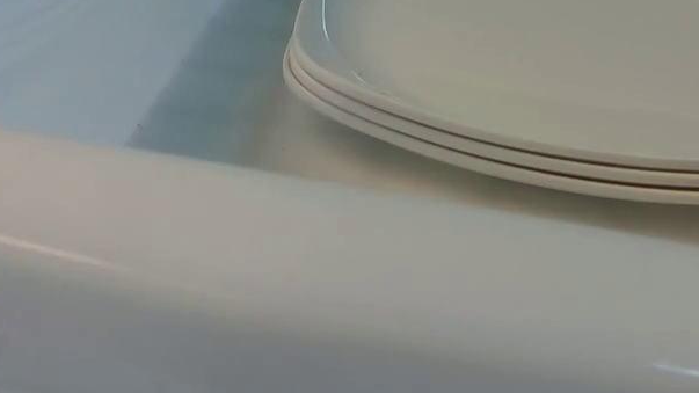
Estimate how far from the lens the surface at (439, 68) is.
Answer:
17.2 inches
nearer the camera? the surface at (514, 20) or the surface at (145, 213)
Answer:
the surface at (145, 213)
Less than 34 inches between the lens and the surface at (574, 92)? Yes or no?
Answer:
yes
i need the depth for the surface at (576, 82)
Answer:
17.5 inches
the depth at the surface at (628, 213)?
Answer:
15.1 inches
how far away is the surface at (611, 87) from the camera in this shot
Answer:
17.5 inches
